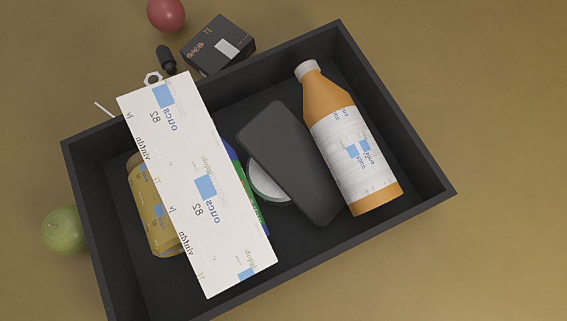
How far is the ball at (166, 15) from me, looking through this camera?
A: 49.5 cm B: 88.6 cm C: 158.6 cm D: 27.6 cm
A
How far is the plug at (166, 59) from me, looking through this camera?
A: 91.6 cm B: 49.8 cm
B
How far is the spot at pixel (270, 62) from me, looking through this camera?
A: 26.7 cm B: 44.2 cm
B
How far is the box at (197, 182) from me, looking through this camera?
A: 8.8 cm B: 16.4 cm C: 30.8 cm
C
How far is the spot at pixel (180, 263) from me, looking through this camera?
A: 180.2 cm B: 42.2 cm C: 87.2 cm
B
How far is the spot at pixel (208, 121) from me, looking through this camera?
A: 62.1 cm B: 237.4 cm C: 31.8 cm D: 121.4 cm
C
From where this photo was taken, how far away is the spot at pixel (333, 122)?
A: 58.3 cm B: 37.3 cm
B
